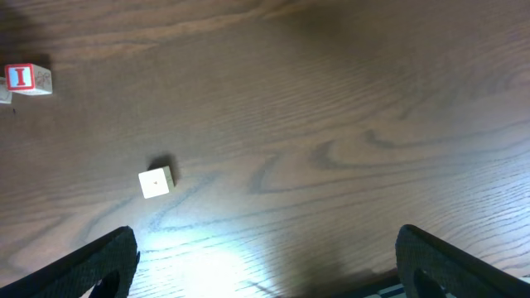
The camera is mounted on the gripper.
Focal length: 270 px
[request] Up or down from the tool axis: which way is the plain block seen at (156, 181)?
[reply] Down
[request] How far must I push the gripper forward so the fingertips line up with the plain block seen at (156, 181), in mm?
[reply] Approx. 200 millimeters
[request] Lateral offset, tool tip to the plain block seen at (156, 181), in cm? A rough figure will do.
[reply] Left by 13 centimeters
